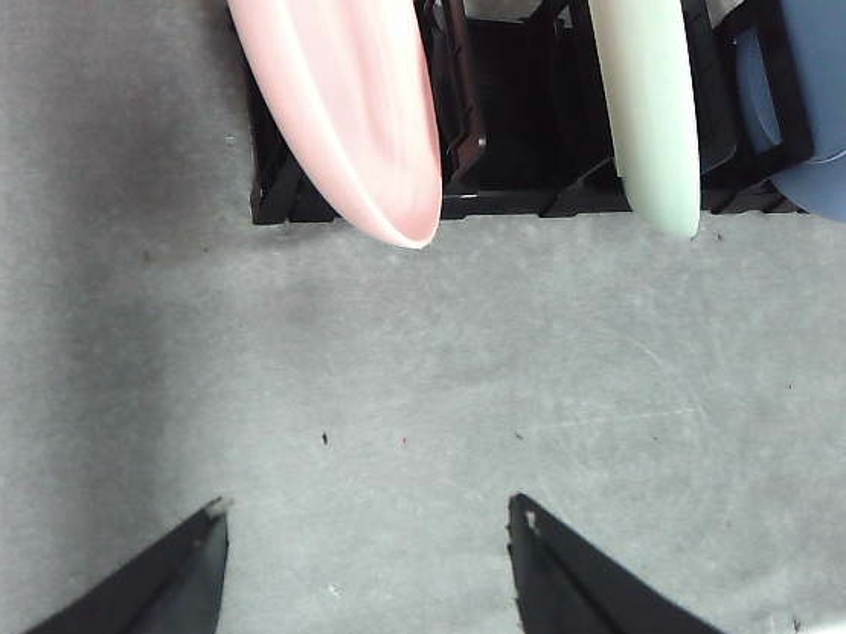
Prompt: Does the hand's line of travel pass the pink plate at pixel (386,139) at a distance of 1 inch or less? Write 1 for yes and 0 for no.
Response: 0

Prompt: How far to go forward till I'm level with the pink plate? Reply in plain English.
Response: Roughly 10.3 inches.

